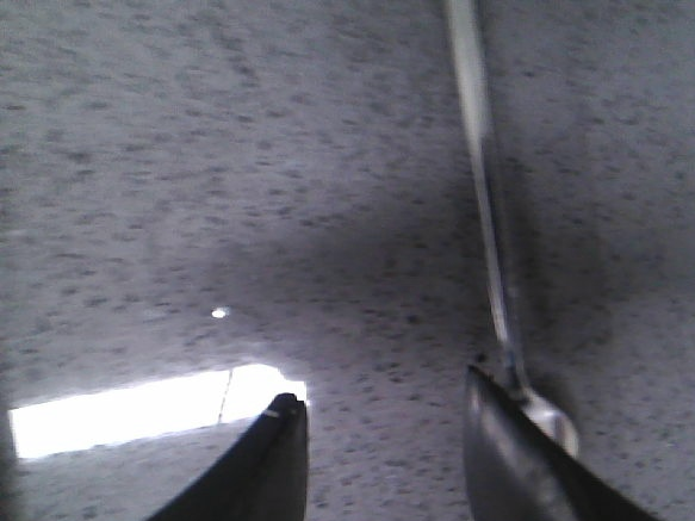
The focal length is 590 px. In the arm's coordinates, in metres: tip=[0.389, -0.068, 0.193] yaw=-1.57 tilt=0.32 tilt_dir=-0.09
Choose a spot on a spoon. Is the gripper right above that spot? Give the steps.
Spoon: at (544, 414)
Where the gripper would land: (383, 358)
Gap right in the picture ≈ 0.053 m
Gap up in the picture ≈ -0.020 m
Picture right, in the arm's axes = (cos(yaw), sin(yaw)) = (cos(-1.57), sin(-1.57)) = (0.001, -1.000)
Picture up, in the arm's axes = (-sin(yaw), cos(yaw)) = (1.000, 0.001)
Move = gap right * picture right + gap up * picture up = 0.053 * (0.001, -1.000) + (-0.020) * (1.000, 0.001) = (-0.020, -0.053) m
Target = tip + move = (0.389, -0.068) + (-0.020, -0.053) = (0.369, -0.121) m
Distance to move = sqrt((-0.020)^2 + (-0.053)^2) = 0.057 m
Lined up (within 0.02 m)? 0.057 >= 0.02, so no
